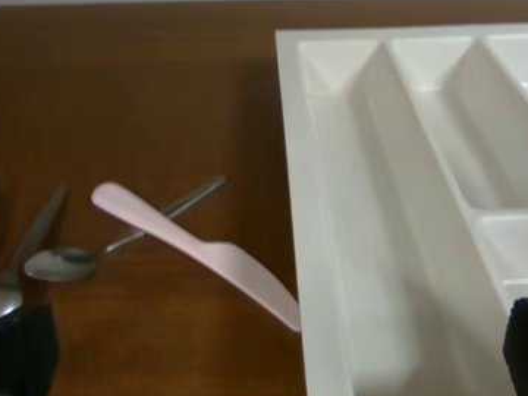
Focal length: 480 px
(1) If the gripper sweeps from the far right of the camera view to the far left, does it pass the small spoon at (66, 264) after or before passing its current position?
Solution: after
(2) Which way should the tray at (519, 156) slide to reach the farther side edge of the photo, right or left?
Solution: left
